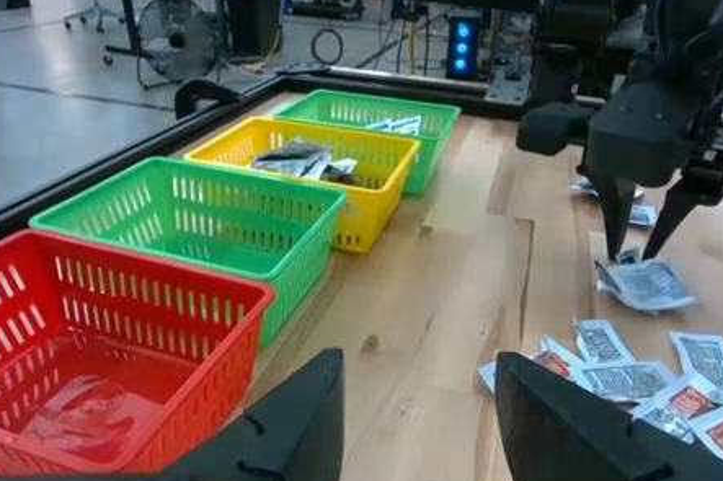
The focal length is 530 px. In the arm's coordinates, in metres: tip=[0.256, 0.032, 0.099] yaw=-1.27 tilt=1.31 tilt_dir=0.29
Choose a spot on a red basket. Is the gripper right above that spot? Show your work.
Red basket: at (54, 362)
Going straight down, the gripper lands: below the picture
Gap right in the picture ~ -0.187 m
Gap up in the picture ~ 0.137 m
Picture right, in the arm's axes = (cos(yaw), sin(yaw)) = (cos(-1.27), sin(-1.27)) = (0.296, -0.955)
Picture up, in the arm's axes = (-sin(yaw), cos(yaw)) = (0.955, 0.296)
Move = gap right * picture right + gap up * picture up = -0.187 * (0.296, -0.955) + 0.137 * (0.955, 0.296) = (0.075, 0.219) m
New position = tip + move = (0.256, 0.032) + (0.075, 0.219) = (0.331, 0.251) m
Length of the move = sqrt(0.075**2 + 0.219**2) = 0.231 m
Lined up (within 0.02 m)? 0.231 >= 0.02, so no
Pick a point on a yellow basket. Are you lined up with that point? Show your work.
Yellow basket: at (384, 152)
Going straight down, the gripper lands: below the picture
Gap right in the picture ~ -0.001 m
Gap up in the picture ~ 0.381 m
Picture right, in the arm's axes = (cos(yaw), sin(yaw)) = (cos(-1.27), sin(-1.27)) = (0.296, -0.955)
Picture up, in the arm's axes = (-sin(yaw), cos(yaw)) = (0.955, 0.296)
Move = gap right * picture right + gap up * picture up = -0.001 * (0.296, -0.955) + 0.381 * (0.955, 0.296) = (0.364, 0.114) m
New position = tip + move = (0.256, 0.032) + (0.364, 0.114) = (0.620, 0.146) m
Length of the move = sqrt(0.364**2 + 0.114**2) = 0.381 m
Lined up (within 0.02 m)? 0.381 >= 0.02, so no
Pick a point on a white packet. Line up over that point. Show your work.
White packet: at (722, 428)
Going straight down, the gripper lands: below the picture
Gap right in the picture ~ 0.175 m
Gap up in the picture ~ 0.101 m
Picture right, in the arm's axes = (cos(yaw), sin(yaw)) = (cos(-1.27), sin(-1.27)) = (0.296, -0.955)
Picture up, in the arm's axes = (-sin(yaw), cos(yaw)) = (0.955, 0.296)
Move = gap right * picture right + gap up * picture up = 0.175 * (0.296, -0.955) + 0.101 * (0.955, 0.296) = (0.148, -0.137) m
New position = tip + move = (0.256, 0.032) + (0.148, -0.137) = (0.404, -0.105) m
Length of the move = sqrt(0.148**2 + (-0.137)**2) = 0.202 m
Lined up already (within 0.02 m)? 0.202 >= 0.02, so no
